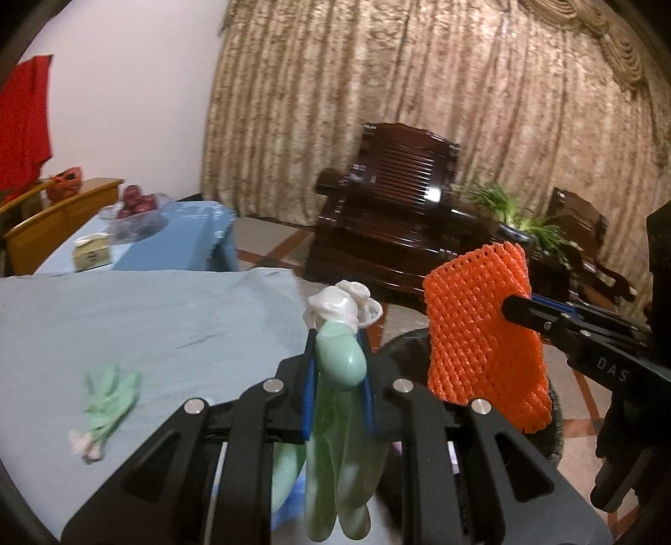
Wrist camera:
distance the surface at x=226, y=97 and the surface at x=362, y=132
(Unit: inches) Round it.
around 55 inches
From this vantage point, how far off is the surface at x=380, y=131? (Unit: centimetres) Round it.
around 160 centimetres
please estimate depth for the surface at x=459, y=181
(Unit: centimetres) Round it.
around 172 centimetres
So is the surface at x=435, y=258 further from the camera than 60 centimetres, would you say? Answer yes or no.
yes
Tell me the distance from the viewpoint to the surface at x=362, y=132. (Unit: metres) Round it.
around 1.61 metres
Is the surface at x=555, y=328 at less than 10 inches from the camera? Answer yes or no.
yes
